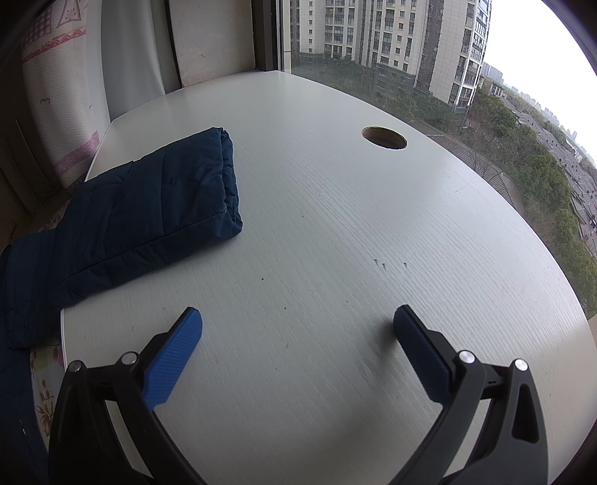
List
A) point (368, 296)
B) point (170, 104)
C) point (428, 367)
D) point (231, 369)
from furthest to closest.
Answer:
point (170, 104) > point (368, 296) > point (231, 369) > point (428, 367)

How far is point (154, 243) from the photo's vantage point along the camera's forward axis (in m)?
0.120

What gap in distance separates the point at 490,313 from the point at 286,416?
140 mm

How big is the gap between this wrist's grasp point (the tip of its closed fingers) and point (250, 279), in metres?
0.033

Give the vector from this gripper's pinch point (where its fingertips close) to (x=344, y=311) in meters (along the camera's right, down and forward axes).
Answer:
(0.024, -0.001, -0.012)

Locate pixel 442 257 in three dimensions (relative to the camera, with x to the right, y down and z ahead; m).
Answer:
(0.099, 0.009, 0.135)

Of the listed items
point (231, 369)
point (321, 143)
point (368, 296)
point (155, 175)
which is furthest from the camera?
point (321, 143)

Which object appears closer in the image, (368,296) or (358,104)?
(368,296)

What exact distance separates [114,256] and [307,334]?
0.130 meters

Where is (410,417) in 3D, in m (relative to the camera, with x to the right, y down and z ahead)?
(0.057, 0.087, 0.080)

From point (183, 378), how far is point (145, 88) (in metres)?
0.621

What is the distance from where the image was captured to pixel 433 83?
1.408ft

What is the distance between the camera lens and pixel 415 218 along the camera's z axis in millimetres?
155

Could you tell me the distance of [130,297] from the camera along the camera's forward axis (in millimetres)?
122

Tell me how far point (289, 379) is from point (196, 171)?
0.465 feet

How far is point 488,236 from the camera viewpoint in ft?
0.478

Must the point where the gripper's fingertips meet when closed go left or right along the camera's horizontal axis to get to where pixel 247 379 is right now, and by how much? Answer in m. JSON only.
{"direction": "left", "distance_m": 0.025}

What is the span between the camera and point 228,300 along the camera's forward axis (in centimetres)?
12.2

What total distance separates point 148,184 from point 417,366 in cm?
19.9

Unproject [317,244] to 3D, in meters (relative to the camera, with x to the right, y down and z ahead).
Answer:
(0.012, 0.000, 0.143)

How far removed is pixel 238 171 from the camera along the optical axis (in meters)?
0.191

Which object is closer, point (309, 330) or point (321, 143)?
point (309, 330)

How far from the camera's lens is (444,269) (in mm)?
130

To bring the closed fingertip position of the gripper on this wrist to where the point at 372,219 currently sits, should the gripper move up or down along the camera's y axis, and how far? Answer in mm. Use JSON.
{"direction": "up", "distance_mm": 54}

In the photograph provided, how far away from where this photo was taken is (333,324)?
113mm

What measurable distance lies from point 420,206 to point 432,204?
0.014 meters

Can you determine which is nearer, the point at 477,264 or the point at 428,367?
the point at 428,367
